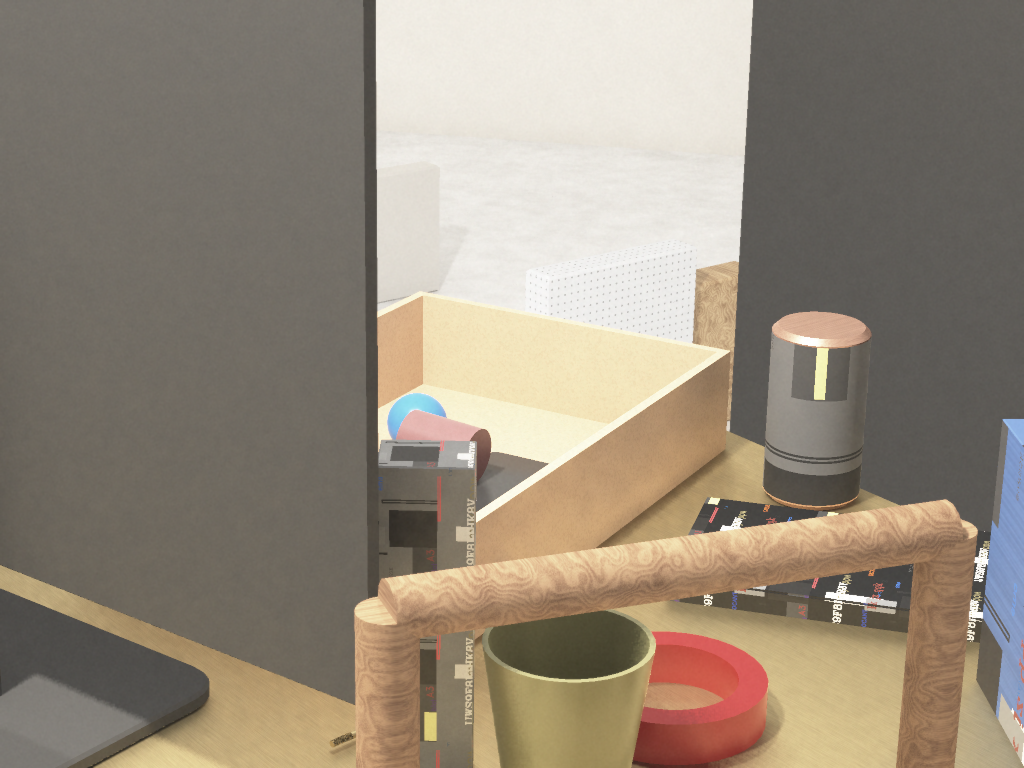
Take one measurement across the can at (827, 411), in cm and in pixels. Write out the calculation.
Physical size ~ 6.6 cm
Endpoints: (767, 407), (865, 414)
Size in pixels = sqrt((865 - 767)**2 + (414 - 407)**2) = 98 px
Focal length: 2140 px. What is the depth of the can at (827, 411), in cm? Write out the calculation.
Distance = focal length * physical size / size in pixels = 2140 * 6.6 / 98 = 144.1 cm
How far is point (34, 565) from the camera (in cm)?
111.8
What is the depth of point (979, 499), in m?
1.879
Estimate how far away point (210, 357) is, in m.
0.994
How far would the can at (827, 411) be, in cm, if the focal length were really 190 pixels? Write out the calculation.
Distance = focal length * physical size / size in pixels = 190 * 6.6 / 98 = 12.8 cm
